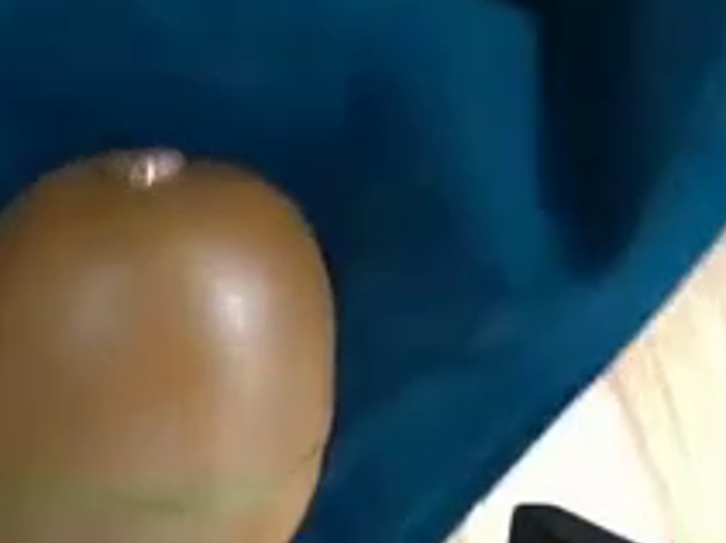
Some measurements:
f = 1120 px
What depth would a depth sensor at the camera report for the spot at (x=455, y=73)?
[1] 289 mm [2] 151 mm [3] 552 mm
[2] 151 mm
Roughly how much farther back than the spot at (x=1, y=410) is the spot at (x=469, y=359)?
22 mm
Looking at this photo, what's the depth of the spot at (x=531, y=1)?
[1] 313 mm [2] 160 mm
[2] 160 mm
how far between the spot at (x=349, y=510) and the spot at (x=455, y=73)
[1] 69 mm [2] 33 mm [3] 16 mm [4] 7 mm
[1] 69 mm
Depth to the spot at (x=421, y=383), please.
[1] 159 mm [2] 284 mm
[1] 159 mm
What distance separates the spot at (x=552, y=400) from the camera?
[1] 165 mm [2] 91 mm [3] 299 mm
[1] 165 mm
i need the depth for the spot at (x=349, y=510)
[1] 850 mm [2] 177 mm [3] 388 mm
[2] 177 mm
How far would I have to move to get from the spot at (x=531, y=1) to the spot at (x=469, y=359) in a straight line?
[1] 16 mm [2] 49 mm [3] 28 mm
[2] 49 mm
